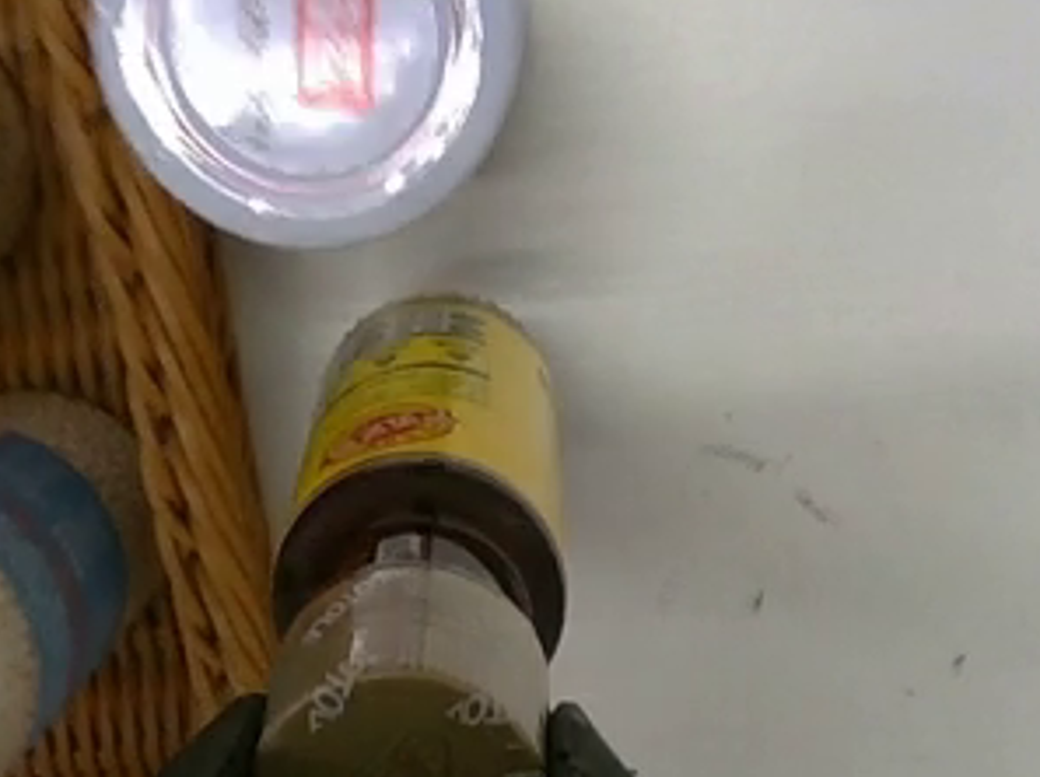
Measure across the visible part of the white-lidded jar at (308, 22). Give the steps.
Physical size ≈ 6.1 cm
Edge pixels: (96, 22), (523, 22)
Apparent size = 523 - 96 = 427 px
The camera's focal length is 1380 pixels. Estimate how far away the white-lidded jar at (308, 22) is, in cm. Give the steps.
Distance = focal length * physical size / apparent size = 1380 * 6.1 / 427 = 19.7 cm
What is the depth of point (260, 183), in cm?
20.2
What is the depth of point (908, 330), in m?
0.300
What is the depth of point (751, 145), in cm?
28.8
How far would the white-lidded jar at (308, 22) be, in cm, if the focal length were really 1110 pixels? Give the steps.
Distance = focal length * physical size / apparent size = 1110 * 6.1 / 427 = 15.9 cm
